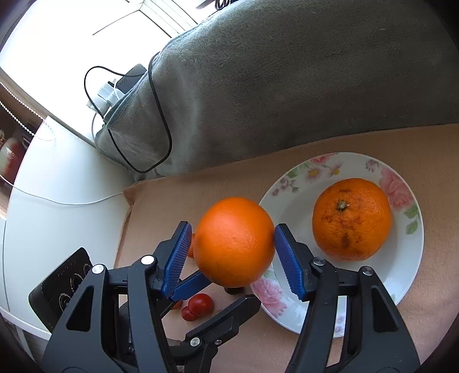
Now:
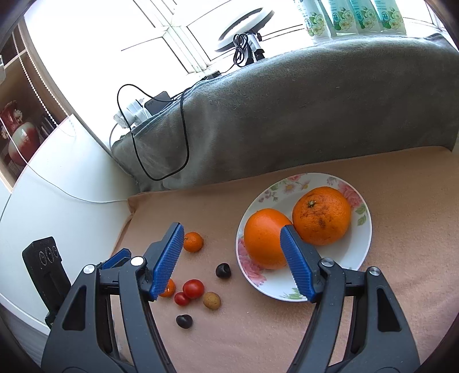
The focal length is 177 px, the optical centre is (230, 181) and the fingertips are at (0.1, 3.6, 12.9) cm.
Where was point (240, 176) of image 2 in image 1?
[243, 157]
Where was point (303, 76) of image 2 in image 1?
[329, 7]
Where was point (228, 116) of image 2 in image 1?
[214, 79]
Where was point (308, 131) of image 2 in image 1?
[338, 92]
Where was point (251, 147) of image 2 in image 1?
[253, 119]
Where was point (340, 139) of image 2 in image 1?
[381, 105]
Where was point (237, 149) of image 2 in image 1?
[234, 124]
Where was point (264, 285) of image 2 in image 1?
[284, 313]
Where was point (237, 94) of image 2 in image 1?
[222, 43]
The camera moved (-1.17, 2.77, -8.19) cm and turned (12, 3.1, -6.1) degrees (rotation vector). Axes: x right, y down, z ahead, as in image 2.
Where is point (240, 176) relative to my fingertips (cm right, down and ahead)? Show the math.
Same point in image 1: (243, 157)
Lens distortion: small
With the camera's turn undone = (243, 157) rotated by (-12, -3.1, 6.1) degrees = (234, 195)
Disparity in y = 195 - 176 = 19 px
Pixels from centre = 195 - 181 = 14 px
Depth = (focal length × move down - pixels from centre × move ahead) / disparity = (177 × 2.77 - 14 × (-8.19)) / 19 = (490.29 - (-114.66)) / 19 = 604.95 / 19 = 31.8 cm
Right of the camera = (x - centre x) × depth / focal length = (240 - 230) × 31.8 / 177 = 1.8 cm
Down from the camera = (y - centre y) × depth / focal length = (176 - 181) × 31.8 / 177 = -0.9 cm
From the fingertips = (right, down, depth) - fingertips = (1.8, -0.9, 31.8) - (0.1, 3.6, 12.9) = (1.7, -4.5, 18.9) cm
If I closed now, would that point be between the fingertips? no
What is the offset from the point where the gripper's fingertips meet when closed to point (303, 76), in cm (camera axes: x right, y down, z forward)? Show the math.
Same point in image 1: (329, 7)
Lens distortion: too large to triangulate
Depth by eye ≈ 16.7 cm
Right of the camera ≈ 8.5 cm
Down from the camera ≈ -12.1 cm
From the fingertips = (right, down, depth) - fingertips = (8.5, -12.1, 16.7) - (0.1, 3.6, 12.9) = (8.4, -15.7, 3.8) cm
If I closed now, would that point be between the fingertips? no
